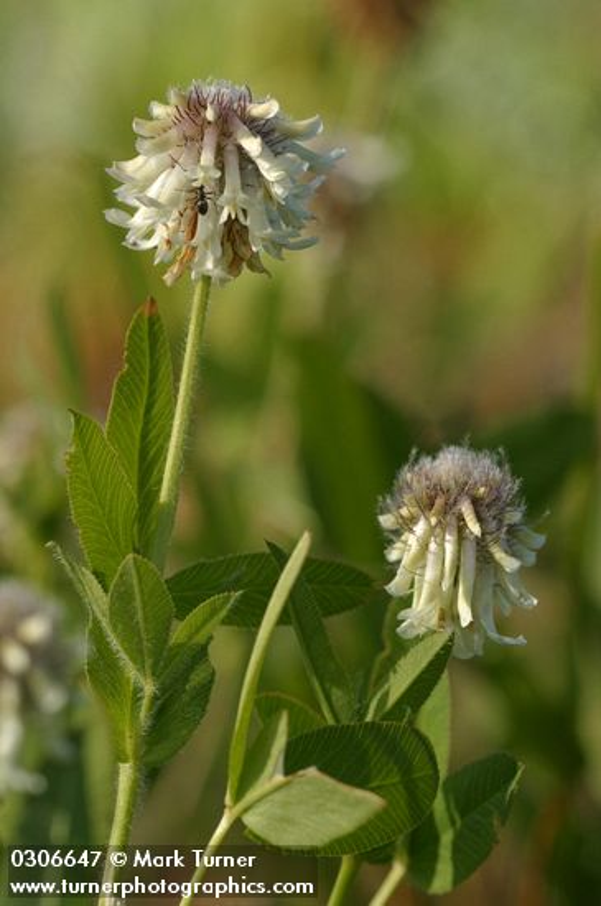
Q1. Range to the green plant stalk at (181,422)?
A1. about 297 mm

